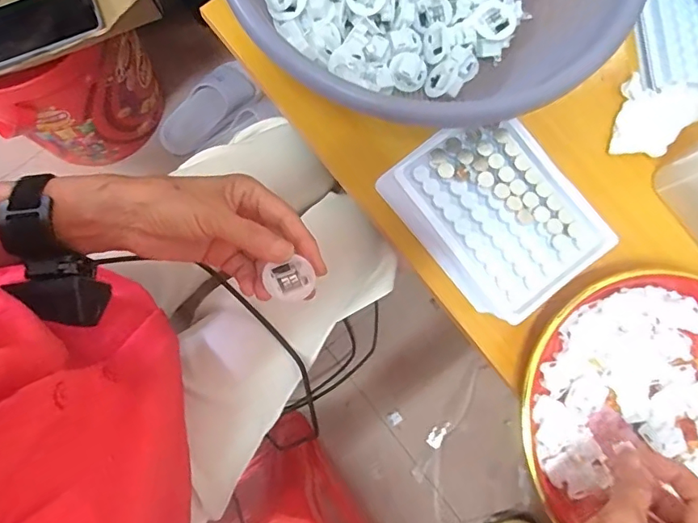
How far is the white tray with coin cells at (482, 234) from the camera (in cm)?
37.4
